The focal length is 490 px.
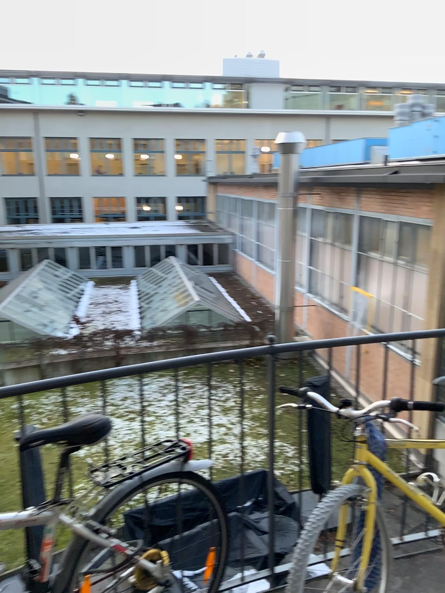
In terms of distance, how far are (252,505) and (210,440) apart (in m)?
0.36

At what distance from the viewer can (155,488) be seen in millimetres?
1688

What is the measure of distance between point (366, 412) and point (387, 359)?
400 millimetres

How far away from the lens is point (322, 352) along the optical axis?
1.93m

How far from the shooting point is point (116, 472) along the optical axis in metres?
1.61

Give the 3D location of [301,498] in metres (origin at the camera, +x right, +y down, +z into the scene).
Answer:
(0.32, 0.84, 1.98)

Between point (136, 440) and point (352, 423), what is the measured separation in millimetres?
776

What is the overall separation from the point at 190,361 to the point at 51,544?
69 centimetres

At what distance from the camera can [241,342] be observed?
1823mm

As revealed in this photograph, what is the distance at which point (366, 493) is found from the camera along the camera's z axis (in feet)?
5.88

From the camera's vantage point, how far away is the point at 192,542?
1.76 metres

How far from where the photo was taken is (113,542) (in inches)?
60.6

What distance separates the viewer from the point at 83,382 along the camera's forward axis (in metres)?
1.60

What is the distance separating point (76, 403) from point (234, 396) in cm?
57

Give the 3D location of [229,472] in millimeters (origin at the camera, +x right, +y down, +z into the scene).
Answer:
(30, 700, 1883)

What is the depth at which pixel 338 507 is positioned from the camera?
1741mm

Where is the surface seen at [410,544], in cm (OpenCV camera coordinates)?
(83, 112, 217)

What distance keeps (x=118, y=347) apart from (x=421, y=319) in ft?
4.02
